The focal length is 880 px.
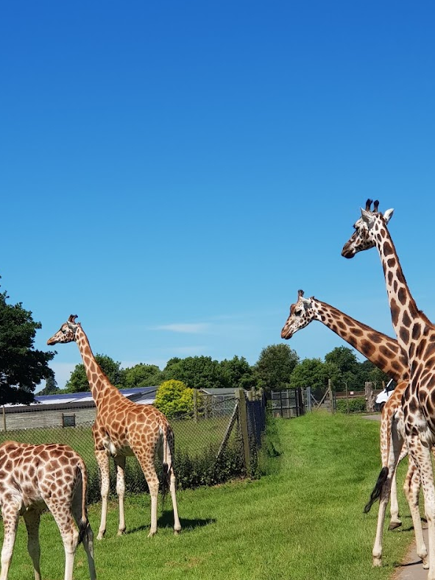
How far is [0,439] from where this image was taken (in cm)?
3539

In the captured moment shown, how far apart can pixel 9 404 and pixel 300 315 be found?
56.8m

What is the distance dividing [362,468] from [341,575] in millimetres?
12435

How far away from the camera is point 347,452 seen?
25974 mm

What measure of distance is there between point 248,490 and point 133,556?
23.2 ft

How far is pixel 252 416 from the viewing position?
25455 mm

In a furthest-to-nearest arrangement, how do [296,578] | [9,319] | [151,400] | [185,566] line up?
[151,400] → [9,319] → [185,566] → [296,578]

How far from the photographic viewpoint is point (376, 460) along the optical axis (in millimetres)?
23632

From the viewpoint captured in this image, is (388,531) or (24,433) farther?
(24,433)

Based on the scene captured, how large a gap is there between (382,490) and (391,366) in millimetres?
2533

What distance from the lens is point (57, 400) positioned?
75527 millimetres

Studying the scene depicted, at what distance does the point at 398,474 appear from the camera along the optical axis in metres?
19.9

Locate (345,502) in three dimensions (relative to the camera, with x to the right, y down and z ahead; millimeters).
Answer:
(2347, 3892, 15964)

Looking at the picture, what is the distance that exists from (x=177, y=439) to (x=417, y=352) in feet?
53.0

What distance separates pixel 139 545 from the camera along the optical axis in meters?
13.7

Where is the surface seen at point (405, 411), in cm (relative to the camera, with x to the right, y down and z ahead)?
(196, 127, 916)

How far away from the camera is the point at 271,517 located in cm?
1509

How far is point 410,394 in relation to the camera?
29.9ft

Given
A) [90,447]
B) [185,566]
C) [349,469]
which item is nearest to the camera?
[185,566]

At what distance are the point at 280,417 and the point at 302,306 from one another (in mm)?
37741

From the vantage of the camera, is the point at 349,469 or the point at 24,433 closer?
the point at 349,469

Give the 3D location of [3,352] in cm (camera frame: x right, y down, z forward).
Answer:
(-1429, 416, 5829)

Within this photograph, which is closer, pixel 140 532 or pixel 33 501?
pixel 33 501
